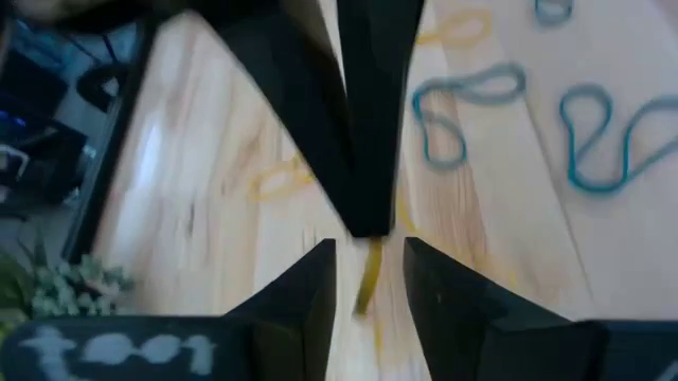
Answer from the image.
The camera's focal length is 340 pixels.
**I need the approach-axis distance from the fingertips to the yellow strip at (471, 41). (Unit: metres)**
0.21 m

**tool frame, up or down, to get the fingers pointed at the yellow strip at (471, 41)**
up

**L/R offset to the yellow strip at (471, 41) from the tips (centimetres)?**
10 cm right

